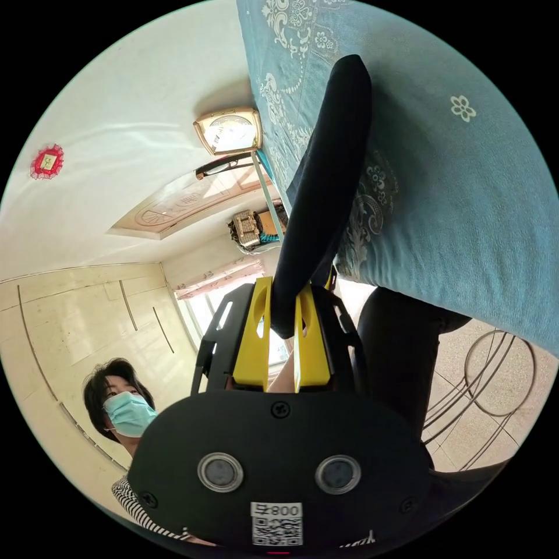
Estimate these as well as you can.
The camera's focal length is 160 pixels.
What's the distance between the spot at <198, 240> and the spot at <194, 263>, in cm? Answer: My estimate is 65.1 centimeters.
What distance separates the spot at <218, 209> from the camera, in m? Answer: It's roughly 2.270 meters from the lens.
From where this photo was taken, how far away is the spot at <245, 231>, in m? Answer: 2.593 meters.
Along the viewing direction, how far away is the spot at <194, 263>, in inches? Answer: Roughly 139.4 inches.
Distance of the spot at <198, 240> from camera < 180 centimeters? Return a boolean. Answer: false
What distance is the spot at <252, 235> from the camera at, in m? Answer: Estimated at 2.610 meters.
